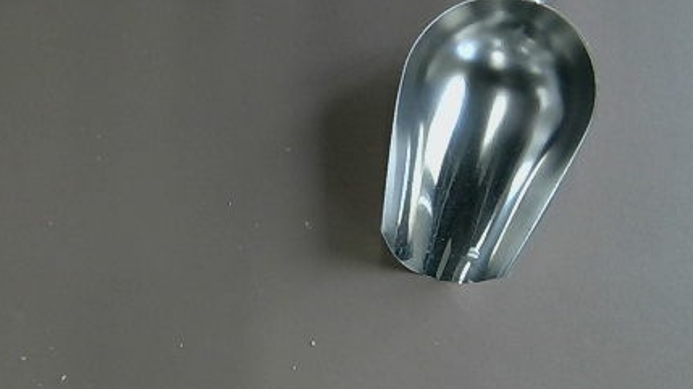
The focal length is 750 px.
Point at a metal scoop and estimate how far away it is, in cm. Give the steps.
Position in the image: (496, 94)
Edge pixels: (423, 32), (592, 69)
Apparent size = √((592 - 423)² + (69 - 32)²) = 173 px
Actual size ≈ 8.4 cm
Distance from the camera = focal length × actual size / apparent size = 750 × 8.4 / 173 = 36.4 cm
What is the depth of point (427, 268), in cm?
39.4
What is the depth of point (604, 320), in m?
0.395
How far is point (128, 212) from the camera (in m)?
0.408
